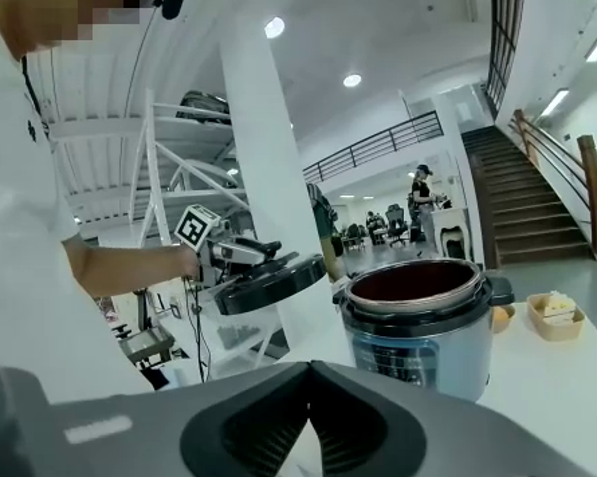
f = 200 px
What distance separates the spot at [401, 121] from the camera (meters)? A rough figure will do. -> 5.61
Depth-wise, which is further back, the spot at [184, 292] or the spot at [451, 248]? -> spot at [451, 248]
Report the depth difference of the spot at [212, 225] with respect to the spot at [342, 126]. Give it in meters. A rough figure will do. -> -6.50
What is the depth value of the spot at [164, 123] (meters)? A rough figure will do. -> 0.91
